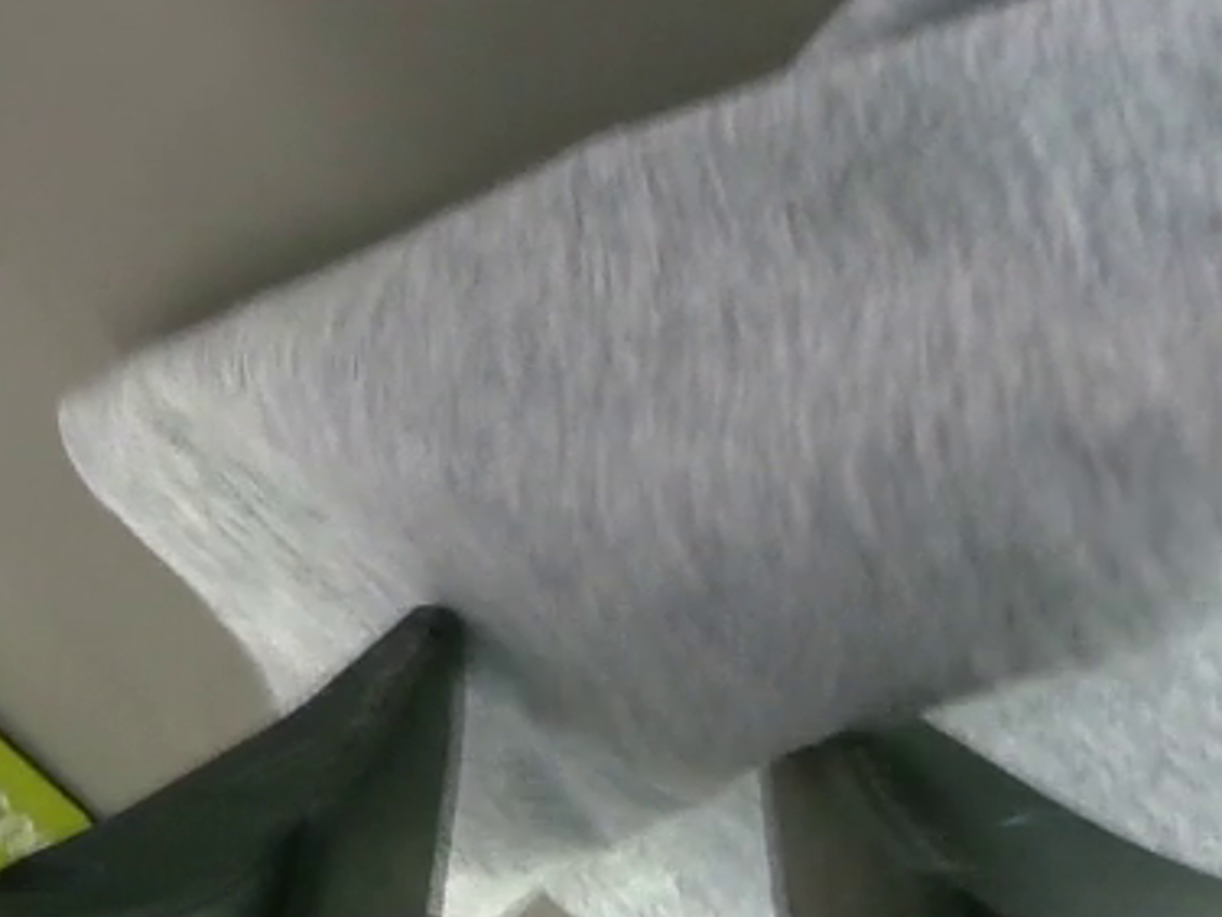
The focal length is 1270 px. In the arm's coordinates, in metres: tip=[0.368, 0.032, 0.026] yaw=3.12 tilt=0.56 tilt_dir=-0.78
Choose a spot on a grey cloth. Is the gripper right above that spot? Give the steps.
Grey cloth: pixel (1093, 372)
Spot straight below the gripper: (603, 637)
Error right in the image: about 0.049 m
Error up in the image: about 0.046 m
Image right, in the arm's axes = (cos(yaw), sin(yaw)) = (cos(3.12), sin(3.12)) = (-1.000, 0.022)
Image up, in the arm's axes = (-sin(yaw), cos(yaw)) = (-0.022, -1.000)
Move = error right * image right + error up * image up = 0.049 * (-1.000, 0.022) + 0.046 * (-0.022, -1.000) = (-0.050, -0.045) m
New position = tip + move = (0.368, 0.032) + (-0.050, -0.045) = (0.318, -0.013) m
Length of the move = sqrt((-0.050)^2 + (-0.045)^2) = 0.067 m
Lined up (within 0.02 m)? 0.067 >= 0.02, so no
